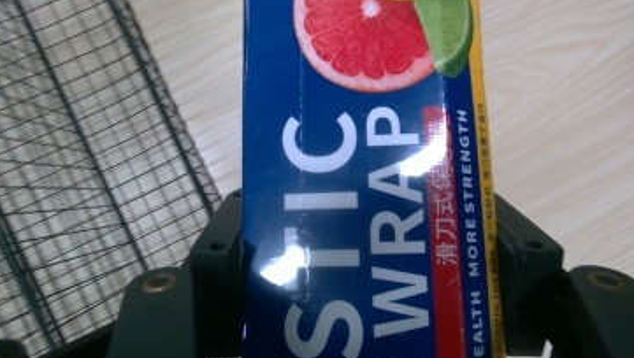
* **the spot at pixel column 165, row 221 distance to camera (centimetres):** 29.2
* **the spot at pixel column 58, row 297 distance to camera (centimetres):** 28.3
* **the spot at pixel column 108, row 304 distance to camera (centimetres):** 28.6
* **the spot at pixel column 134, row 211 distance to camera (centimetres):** 29.1
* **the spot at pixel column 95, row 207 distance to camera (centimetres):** 28.8
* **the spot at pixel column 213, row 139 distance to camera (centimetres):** 29.8
